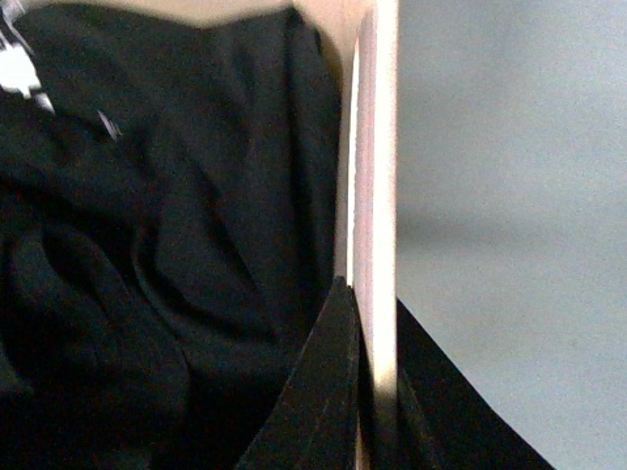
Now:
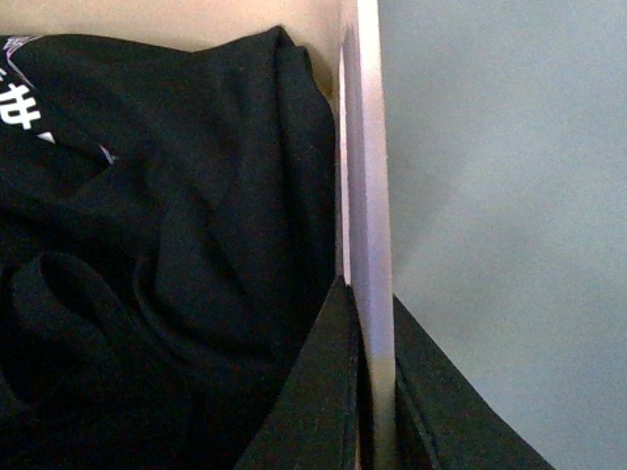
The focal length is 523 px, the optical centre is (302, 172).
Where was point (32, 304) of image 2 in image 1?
[30, 275]
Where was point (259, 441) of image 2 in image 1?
on the gripper
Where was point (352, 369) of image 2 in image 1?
on the gripper
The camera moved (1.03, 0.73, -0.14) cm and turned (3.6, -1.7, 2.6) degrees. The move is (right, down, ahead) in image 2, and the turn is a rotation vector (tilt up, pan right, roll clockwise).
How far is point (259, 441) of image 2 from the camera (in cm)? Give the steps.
In image 1: it moves with the camera, so can't triangulate
Estimated depth ≈ 6.2 cm
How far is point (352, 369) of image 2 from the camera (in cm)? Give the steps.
In image 1: it moves with the camera, so can't triangulate
Estimated depth ≈ 7.4 cm
